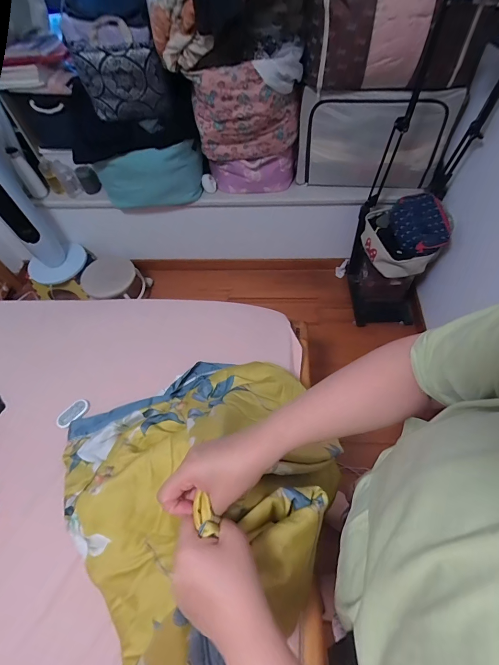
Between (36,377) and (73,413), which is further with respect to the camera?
(36,377)

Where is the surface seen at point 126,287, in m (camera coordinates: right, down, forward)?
(-0.621, -0.225, 1.688)

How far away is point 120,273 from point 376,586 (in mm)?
1658

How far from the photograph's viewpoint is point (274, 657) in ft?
0.892

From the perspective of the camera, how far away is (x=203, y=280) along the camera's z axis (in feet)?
6.031

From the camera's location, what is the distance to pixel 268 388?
795mm

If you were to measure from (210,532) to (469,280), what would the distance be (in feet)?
5.735

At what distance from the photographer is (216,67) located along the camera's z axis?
105.7 cm

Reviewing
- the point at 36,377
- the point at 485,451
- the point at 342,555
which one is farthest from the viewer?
the point at 36,377

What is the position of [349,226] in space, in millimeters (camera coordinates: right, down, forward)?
(497, -524, 1614)

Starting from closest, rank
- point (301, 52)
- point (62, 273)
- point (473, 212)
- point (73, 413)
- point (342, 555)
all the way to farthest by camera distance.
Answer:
1. point (342, 555)
2. point (73, 413)
3. point (301, 52)
4. point (473, 212)
5. point (62, 273)

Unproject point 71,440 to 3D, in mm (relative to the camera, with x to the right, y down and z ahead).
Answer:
(-487, 296, 915)

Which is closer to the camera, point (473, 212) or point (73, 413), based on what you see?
point (73, 413)

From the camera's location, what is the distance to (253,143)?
4.284 ft

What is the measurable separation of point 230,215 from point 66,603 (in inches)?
60.51

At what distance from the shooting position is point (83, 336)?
1.226 m

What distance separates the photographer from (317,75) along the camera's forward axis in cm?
112.1

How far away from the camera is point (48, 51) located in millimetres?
1267

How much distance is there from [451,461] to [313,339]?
1329 mm

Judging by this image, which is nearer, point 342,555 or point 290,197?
point 342,555

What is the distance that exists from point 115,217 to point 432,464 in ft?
5.572

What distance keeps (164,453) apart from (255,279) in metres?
1.221

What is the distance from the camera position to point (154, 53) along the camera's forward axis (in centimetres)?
104.2
